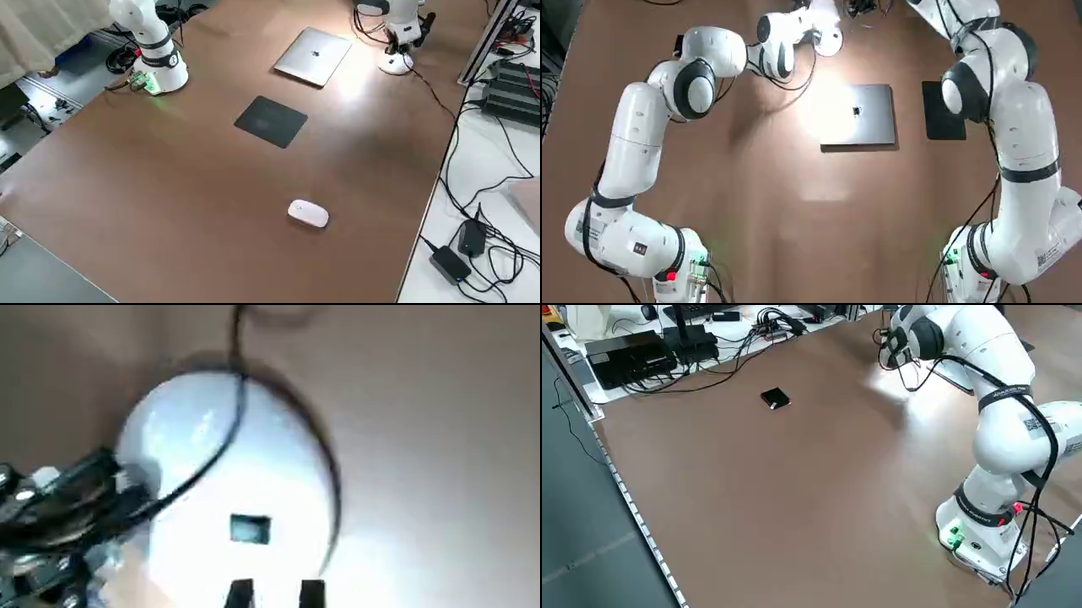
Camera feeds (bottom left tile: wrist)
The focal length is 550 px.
To be in line with the small dark switch at <248, 528>, the fingertips should slide 23 mm to the left.
Only counting the approach direction, the small dark switch at <248, 528> is forward of the fingertip plane by 128 mm.
